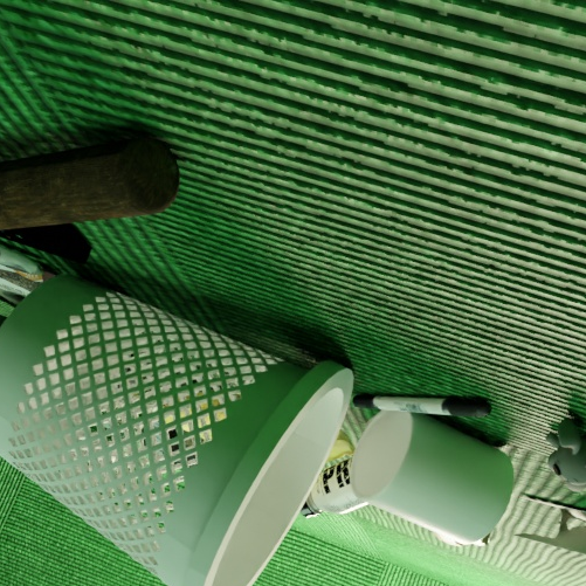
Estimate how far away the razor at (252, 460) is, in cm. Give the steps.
Edge pixels: (182, 442), (328, 457)
Physical size across the line of sight ≈ 12.8 cm
Apparent size = √((328 − 182)² + (457 − 442)²) = 147 px
Focal length ≈ 1070 px
Distance = focal length × physical size ÷ apparent size = 1070 × 12.8 ÷ 147 = 93.2 cm
